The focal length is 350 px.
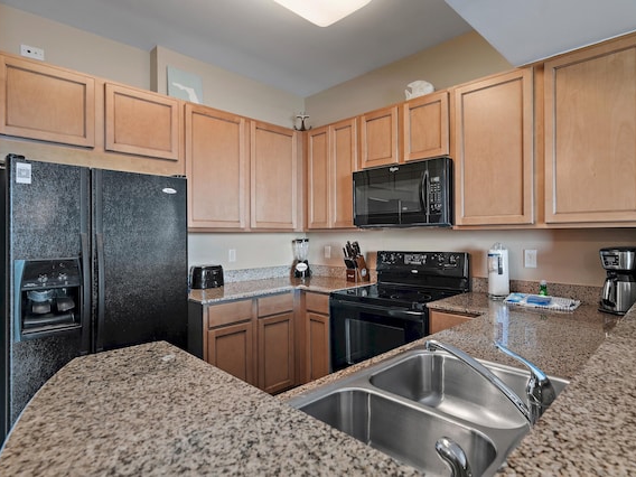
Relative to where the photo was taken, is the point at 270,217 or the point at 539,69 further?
the point at 270,217

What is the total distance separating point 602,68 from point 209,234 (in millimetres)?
2732

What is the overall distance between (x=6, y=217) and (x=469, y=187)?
96.4 inches

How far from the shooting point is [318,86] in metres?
3.43

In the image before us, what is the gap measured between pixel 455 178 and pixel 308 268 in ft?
5.65

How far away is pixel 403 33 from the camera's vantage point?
2.48 metres

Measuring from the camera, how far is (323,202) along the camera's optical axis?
310 centimetres

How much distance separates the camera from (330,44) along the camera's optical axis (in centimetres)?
266

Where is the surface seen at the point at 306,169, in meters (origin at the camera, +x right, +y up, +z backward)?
(-0.10, 0.63, -3.24)

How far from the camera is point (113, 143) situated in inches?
87.8

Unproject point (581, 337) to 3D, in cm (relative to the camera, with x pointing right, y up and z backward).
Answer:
(101, -38, -132)

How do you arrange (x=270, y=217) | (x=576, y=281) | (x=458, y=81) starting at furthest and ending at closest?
1. (x=270, y=217)
2. (x=458, y=81)
3. (x=576, y=281)

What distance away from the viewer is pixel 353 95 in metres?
3.25

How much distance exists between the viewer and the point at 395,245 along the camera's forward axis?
2.92 m

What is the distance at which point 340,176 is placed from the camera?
116 inches

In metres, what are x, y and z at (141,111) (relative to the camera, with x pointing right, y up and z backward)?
(-1.15, 0.83, -2.35)

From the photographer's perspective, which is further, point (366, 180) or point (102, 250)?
point (366, 180)

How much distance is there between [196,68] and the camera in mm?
2893

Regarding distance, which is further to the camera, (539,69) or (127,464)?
(539,69)

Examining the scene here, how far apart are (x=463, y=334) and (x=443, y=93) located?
5.26ft

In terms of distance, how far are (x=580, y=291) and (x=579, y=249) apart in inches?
9.7

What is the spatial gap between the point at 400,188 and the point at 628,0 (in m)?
1.41

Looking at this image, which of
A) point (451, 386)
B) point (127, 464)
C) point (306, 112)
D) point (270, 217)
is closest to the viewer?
point (127, 464)
